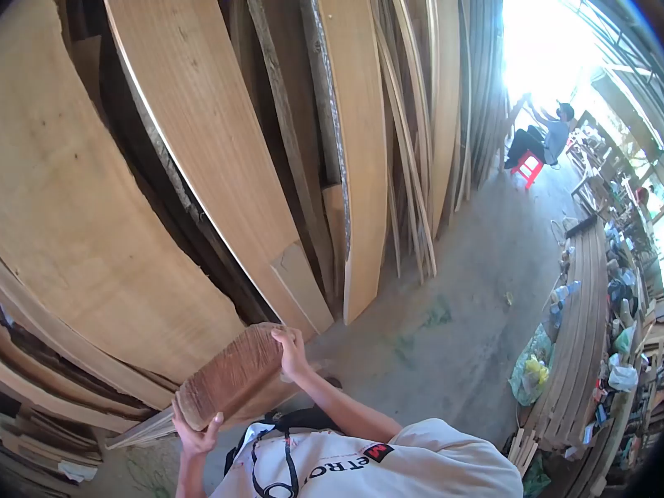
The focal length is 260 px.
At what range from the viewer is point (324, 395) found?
413 mm

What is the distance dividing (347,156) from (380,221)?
0.44m

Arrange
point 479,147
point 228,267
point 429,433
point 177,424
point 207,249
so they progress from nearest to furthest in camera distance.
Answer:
point 429,433
point 177,424
point 207,249
point 228,267
point 479,147

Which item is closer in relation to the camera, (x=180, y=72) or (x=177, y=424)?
(x=177, y=424)

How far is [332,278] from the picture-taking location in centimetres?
140.4

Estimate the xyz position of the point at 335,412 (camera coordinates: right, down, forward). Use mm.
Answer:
(10, 299, 398)

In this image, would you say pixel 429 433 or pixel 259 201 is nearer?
pixel 429 433

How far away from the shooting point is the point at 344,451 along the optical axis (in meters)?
0.26

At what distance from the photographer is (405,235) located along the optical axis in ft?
5.94

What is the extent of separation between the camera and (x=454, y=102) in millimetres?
1140

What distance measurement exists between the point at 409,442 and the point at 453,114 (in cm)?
149.3

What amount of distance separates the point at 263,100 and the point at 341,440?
2.646 feet

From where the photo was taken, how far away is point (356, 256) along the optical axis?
3.702ft

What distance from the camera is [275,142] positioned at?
696mm

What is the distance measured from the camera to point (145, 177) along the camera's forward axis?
62.6cm

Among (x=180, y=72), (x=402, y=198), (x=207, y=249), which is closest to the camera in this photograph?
(x=180, y=72)

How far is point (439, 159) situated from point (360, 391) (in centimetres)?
142.8

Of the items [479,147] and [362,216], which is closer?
[362,216]

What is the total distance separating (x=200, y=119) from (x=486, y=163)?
9.073ft

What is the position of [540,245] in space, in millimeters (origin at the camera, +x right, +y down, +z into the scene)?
(2107, -25, 1928)

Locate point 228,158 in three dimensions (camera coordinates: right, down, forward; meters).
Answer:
(-0.258, -0.228, 0.578)

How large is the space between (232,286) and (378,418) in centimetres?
85.3

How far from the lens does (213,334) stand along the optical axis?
100.7 centimetres
